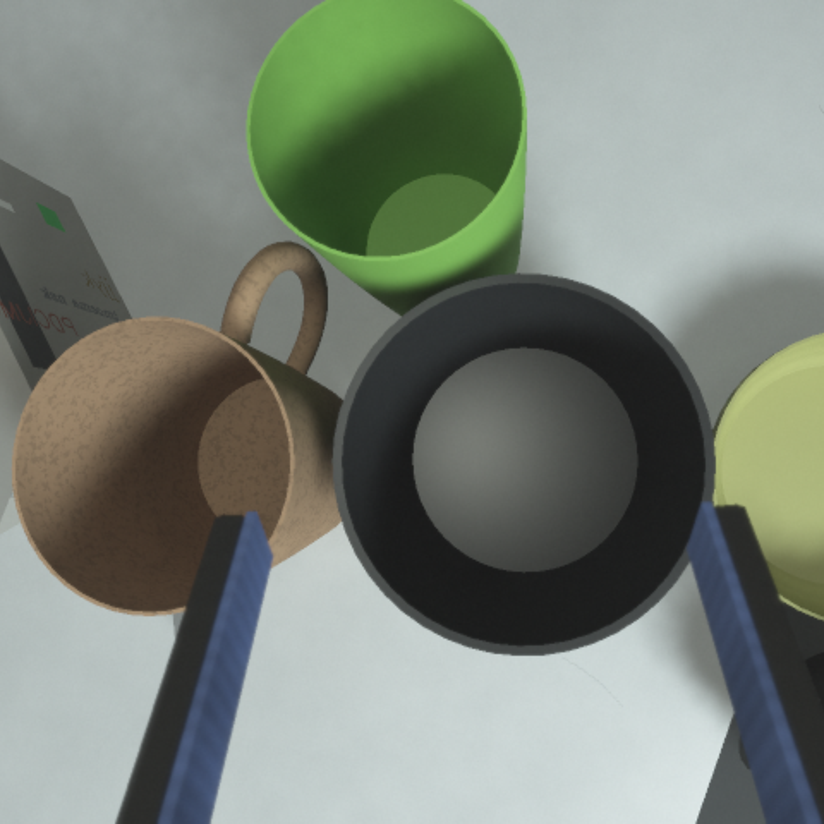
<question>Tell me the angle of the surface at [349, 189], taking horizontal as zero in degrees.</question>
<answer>~87 deg.</answer>
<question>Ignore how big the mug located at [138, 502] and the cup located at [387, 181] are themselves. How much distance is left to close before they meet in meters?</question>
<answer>~0.006 m.</answer>
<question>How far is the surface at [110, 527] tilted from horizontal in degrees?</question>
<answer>~87 deg.</answer>
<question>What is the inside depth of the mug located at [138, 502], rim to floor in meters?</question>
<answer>~0.105 m.</answer>
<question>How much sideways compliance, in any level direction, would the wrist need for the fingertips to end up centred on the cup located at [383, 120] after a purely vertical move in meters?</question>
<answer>~0.109 m.</answer>
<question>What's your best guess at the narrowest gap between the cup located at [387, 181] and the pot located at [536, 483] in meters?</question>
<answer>~0.006 m.</answer>
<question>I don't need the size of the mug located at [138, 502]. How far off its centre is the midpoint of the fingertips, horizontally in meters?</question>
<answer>~0.106 m.</answer>
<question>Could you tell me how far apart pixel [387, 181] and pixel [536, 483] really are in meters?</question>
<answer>~0.148 m.</answer>
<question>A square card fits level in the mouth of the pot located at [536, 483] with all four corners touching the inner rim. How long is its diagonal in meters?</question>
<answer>~0.108 m.</answer>
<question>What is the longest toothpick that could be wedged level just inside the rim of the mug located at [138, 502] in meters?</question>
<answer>~0.087 m.</answer>
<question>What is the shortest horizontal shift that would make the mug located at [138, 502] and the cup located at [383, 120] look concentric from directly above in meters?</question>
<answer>~0.120 m.</answer>
